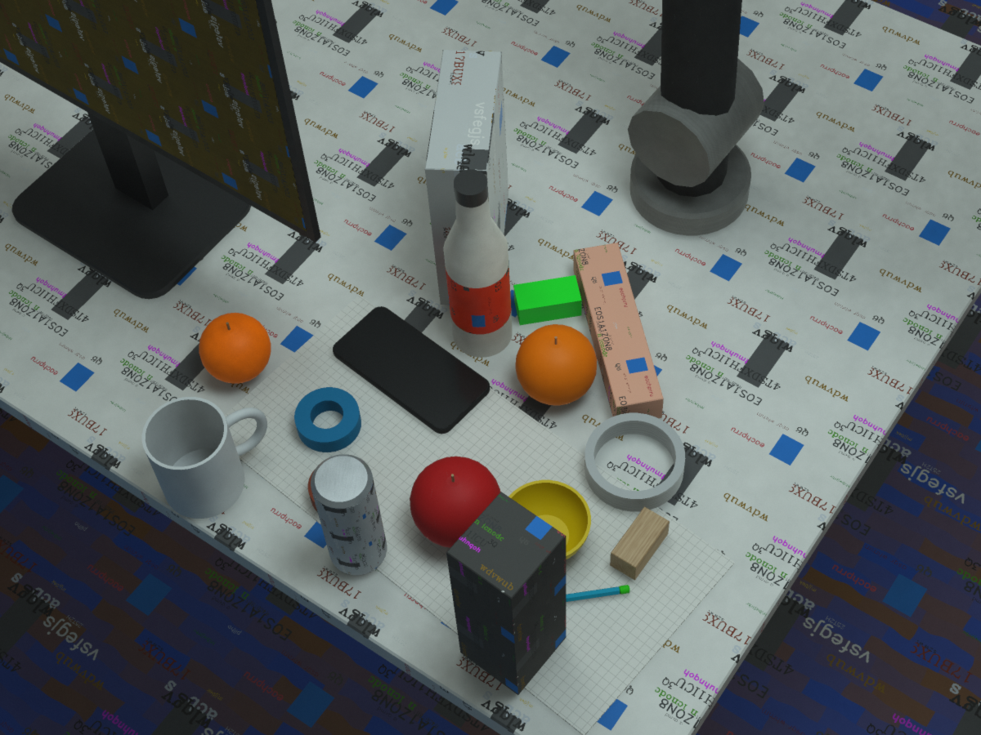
Prompt: If you stretched a string from the box at pixel 466,142 straight to pixel 926,661, how long would it be?
[1] 0.69 m
[2] 1.21 m
Response: [2] 1.21 m

Prompt: How much distance lies between pixel 222,171 and the monitor at pixel 172,104, point to point?
[1] 0.16 m
[2] 0.72 m
[3] 0.08 m
[4] 0.34 m
Response: [3] 0.08 m

Prompt: What's the range from the camera to the monitor at pixel 172,104?
[1] 0.84 m
[2] 2.43 m
[3] 1.43 m
Response: [3] 1.43 m

Prompt: Please report the distance between the lens and pixel 222,171.
[1] 2.97 m
[2] 0.36 m
[3] 0.72 m
[4] 1.47 m
Response: [4] 1.47 m

Prompt: Determine whether the box at pixel 466,142 is positioned at a distance of less than 1 m from the camera.
[1] No
[2] Yes
Response: [1] No

